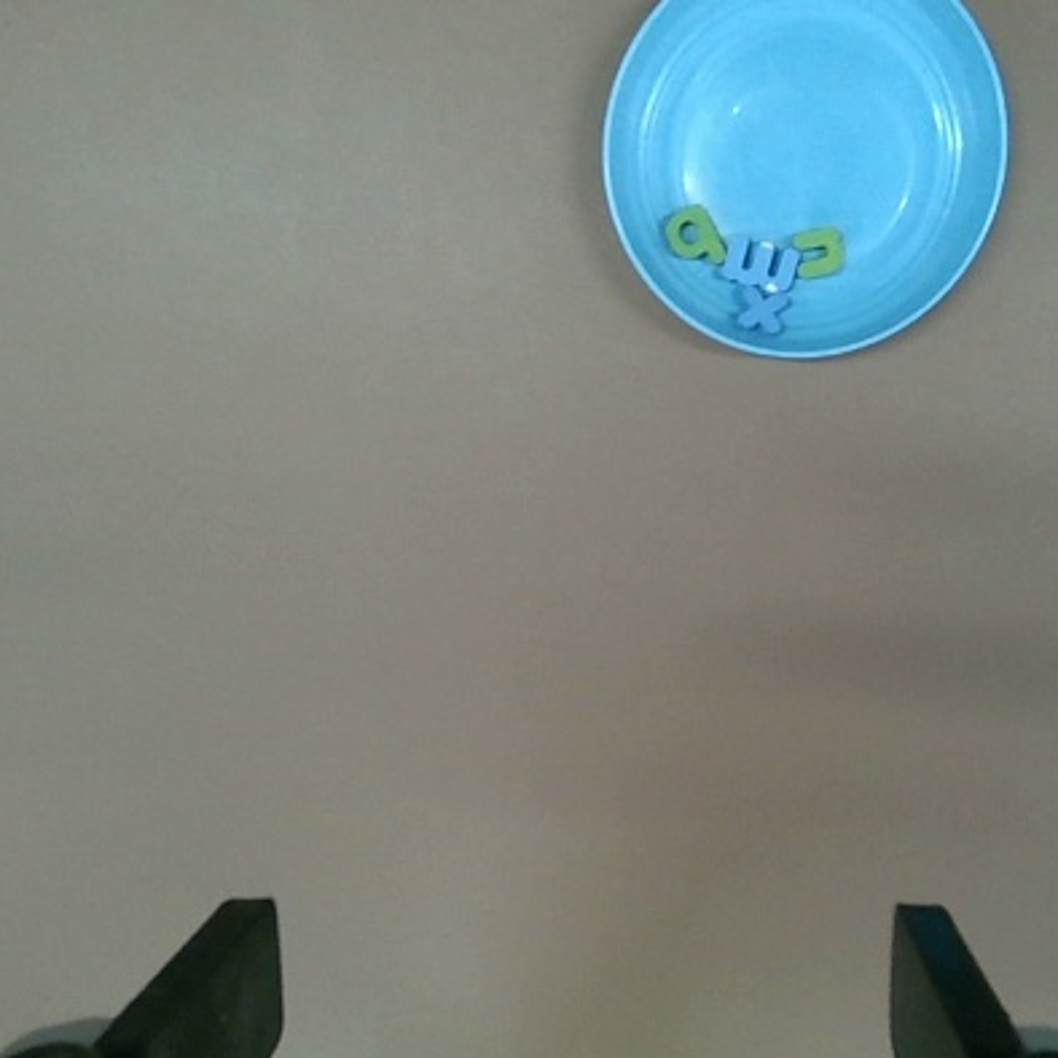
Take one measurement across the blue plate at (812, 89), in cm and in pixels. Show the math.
Physical size ≈ 19.8 cm
Edges: (605, 146), (1005, 146)
Size in pixels = 1005 - 605 = 400 px
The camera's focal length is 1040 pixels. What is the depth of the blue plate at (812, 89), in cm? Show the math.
Distance = focal length × physical size / size in pixels = 1040 × 19.8 / 400 = 51.5 cm
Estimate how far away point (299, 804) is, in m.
0.623
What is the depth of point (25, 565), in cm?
59.0
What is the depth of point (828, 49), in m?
0.520
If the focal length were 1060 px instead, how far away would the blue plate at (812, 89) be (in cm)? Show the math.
Distance = focal length × physical size / size in pixels = 1060 × 19.8 / 400 = 52.5 cm
